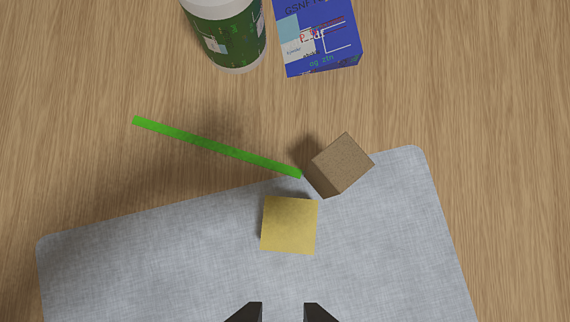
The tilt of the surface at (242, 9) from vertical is 1 deg.
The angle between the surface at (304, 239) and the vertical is 90 deg.
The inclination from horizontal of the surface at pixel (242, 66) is 90 deg.
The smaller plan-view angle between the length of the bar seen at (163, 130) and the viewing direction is 69 deg.
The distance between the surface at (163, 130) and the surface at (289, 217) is 16.5 centimeters.
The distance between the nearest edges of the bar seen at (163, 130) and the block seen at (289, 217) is 2.2 centimeters.
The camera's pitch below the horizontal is 81 deg.
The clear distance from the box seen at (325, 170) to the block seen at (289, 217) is 0.9 centimeters.
